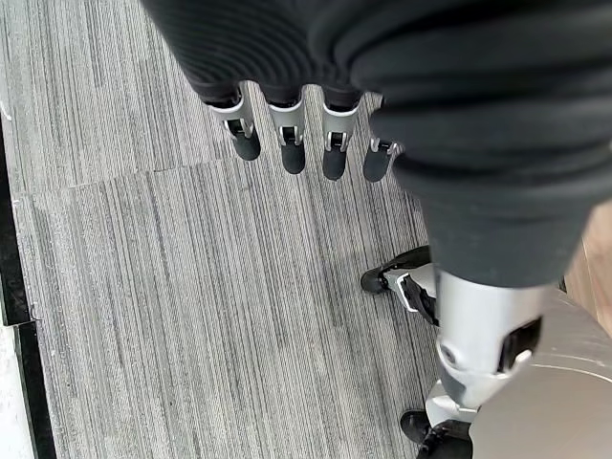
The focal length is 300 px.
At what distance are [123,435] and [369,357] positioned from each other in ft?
1.793

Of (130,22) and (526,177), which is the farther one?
(130,22)

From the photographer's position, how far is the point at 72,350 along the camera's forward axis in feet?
2.115

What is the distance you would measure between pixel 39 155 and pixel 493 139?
900 millimetres

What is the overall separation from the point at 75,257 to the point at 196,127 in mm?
387

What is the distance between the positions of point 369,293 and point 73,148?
721 millimetres

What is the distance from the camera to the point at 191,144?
2.148 ft

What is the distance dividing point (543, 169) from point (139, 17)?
0.895 meters

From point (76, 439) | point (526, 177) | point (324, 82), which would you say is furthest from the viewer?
point (76, 439)

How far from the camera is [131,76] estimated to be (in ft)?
2.171

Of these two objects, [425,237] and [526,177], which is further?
[425,237]

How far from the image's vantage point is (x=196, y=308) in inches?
25.37

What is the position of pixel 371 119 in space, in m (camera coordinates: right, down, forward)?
(0.013, -0.028, 0.066)

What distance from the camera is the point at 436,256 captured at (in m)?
0.072

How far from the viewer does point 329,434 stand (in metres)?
0.629

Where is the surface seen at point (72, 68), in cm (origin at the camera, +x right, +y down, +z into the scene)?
(-53.6, -39.6, 66.6)

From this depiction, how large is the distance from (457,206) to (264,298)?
61.1cm

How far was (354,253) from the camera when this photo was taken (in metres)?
0.641

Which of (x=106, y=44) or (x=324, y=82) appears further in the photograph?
(x=106, y=44)

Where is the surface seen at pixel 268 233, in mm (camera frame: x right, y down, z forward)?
(-96, -27, 646)

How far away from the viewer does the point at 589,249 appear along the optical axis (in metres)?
0.587

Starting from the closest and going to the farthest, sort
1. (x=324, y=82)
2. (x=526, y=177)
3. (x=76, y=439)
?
(x=526, y=177) → (x=324, y=82) → (x=76, y=439)

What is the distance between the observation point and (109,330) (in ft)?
2.118
